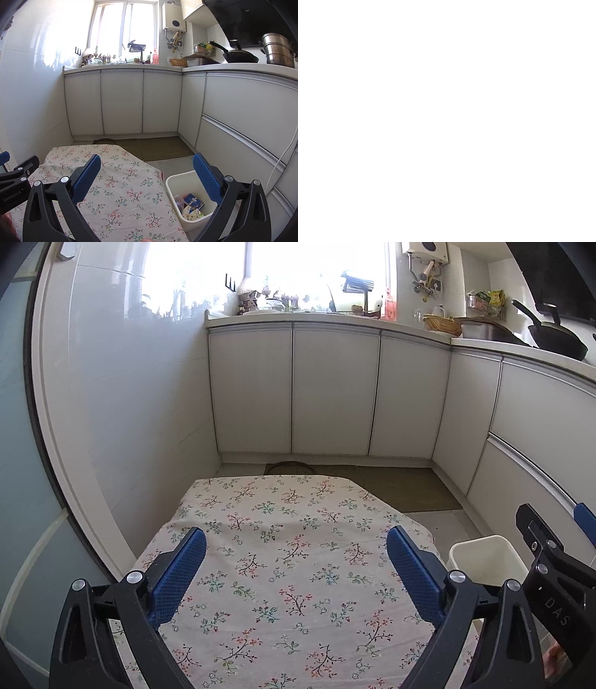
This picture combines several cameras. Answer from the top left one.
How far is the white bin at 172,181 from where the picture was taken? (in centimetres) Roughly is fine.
42
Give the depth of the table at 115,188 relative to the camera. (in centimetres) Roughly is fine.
36
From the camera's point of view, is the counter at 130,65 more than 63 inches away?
No
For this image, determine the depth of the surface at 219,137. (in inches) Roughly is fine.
25
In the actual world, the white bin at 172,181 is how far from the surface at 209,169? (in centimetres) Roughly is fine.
40
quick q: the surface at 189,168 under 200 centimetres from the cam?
Yes
